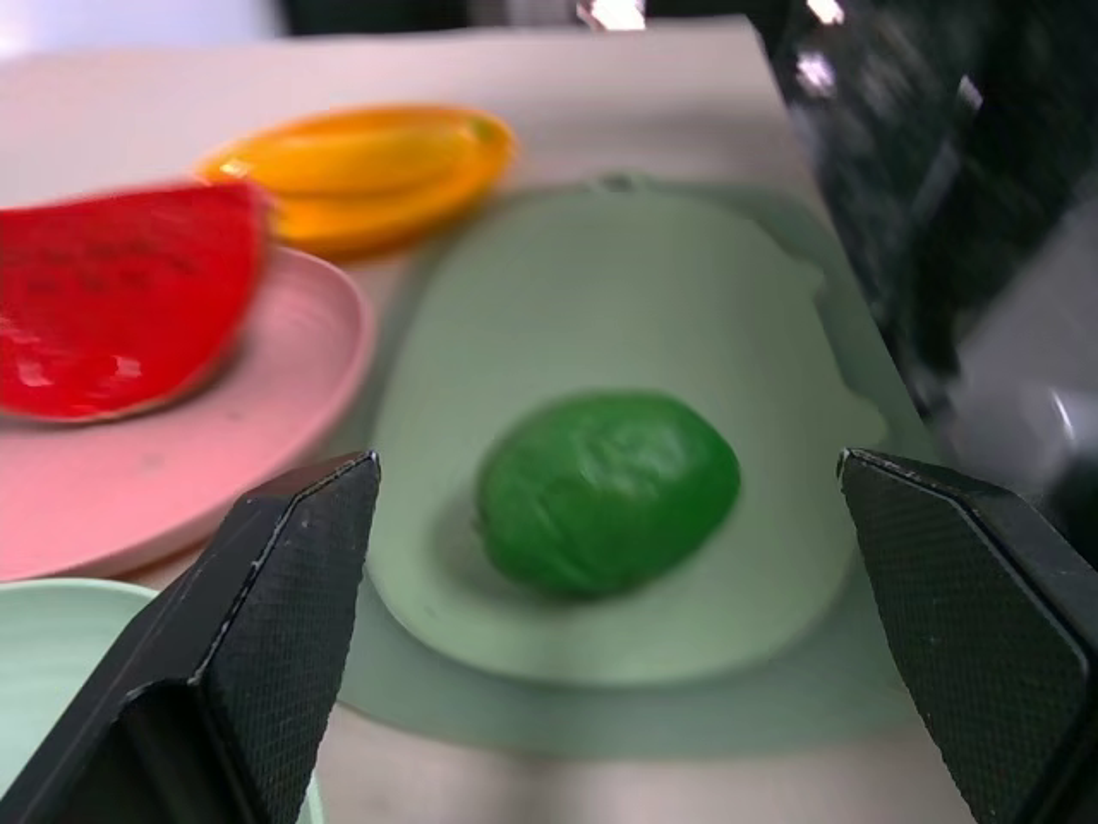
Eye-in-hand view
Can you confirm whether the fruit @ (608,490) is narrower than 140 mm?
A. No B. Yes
B
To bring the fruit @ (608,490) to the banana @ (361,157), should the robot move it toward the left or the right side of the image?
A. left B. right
A
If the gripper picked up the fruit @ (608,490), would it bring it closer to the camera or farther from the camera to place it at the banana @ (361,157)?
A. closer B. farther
B
